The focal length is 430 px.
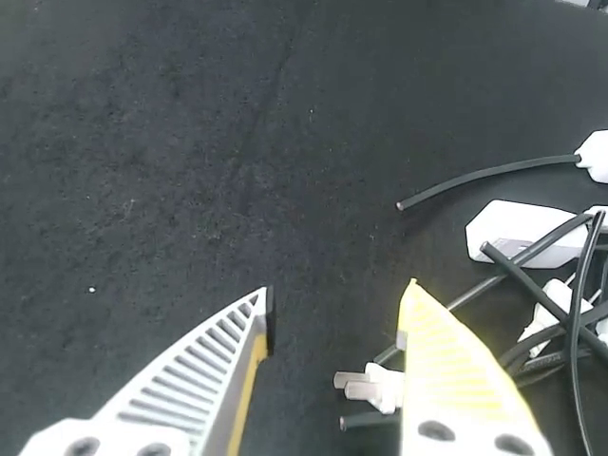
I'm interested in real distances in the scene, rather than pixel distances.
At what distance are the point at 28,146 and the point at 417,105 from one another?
0.22 meters

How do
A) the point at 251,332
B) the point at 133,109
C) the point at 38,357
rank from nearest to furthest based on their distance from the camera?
the point at 251,332 < the point at 38,357 < the point at 133,109

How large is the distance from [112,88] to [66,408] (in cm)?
17.1

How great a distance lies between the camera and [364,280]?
8.14 inches

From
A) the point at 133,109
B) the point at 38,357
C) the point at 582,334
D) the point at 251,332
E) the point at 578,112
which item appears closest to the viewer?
the point at 251,332

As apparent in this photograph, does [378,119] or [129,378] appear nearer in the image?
[129,378]

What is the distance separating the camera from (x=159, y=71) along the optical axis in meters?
0.26

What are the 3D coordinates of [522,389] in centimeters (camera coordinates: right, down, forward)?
(10.0, 7.2, 18.9)

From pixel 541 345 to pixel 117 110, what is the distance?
0.24 m

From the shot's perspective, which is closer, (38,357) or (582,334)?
(38,357)

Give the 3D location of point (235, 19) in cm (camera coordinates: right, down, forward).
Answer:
(-4.0, -13.8, 29.3)

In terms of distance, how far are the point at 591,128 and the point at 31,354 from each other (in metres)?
0.34

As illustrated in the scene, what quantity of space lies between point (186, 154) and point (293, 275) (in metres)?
0.09

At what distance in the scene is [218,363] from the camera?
0.313ft

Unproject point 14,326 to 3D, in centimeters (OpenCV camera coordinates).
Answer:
(-11.6, 4.3, 18.0)

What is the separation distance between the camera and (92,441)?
0.07 meters

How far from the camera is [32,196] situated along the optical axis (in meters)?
0.21

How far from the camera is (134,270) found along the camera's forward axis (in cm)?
19.7

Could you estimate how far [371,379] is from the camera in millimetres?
172

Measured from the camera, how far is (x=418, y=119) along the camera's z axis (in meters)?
0.27

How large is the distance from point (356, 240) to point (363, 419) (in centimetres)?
8.4

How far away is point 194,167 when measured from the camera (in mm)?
229

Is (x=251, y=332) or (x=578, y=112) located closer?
(x=251, y=332)
